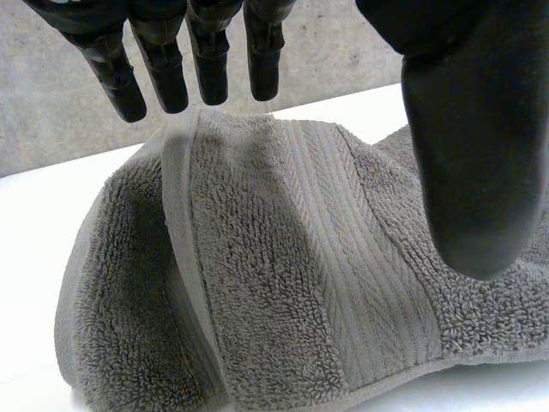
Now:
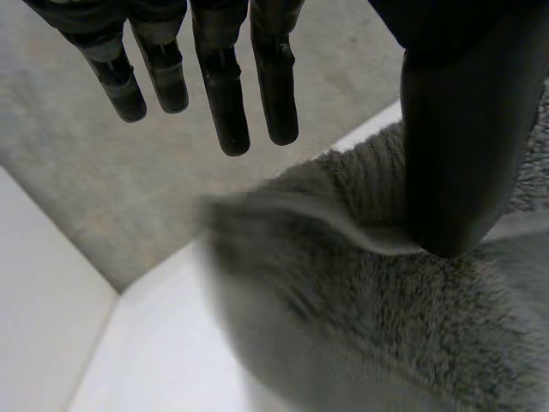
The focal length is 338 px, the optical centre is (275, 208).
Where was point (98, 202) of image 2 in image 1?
out of view
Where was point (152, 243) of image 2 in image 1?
[33, 145]
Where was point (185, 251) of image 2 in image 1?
[68, 166]
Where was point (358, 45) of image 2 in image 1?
[306, 35]
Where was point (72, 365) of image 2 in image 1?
out of view
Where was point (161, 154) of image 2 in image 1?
[71, 56]
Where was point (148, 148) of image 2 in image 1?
[58, 44]
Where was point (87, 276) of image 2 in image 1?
out of view
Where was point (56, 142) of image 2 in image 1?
out of view
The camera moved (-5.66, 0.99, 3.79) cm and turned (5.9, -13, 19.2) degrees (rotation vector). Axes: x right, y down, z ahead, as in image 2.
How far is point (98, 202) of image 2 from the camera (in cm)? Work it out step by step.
Match in image 1: out of view, so can't triangulate
Estimated depth: about 62.3 cm
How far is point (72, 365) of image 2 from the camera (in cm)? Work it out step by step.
Match in image 1: out of view, so can't triangulate
Estimated depth: about 44.4 cm
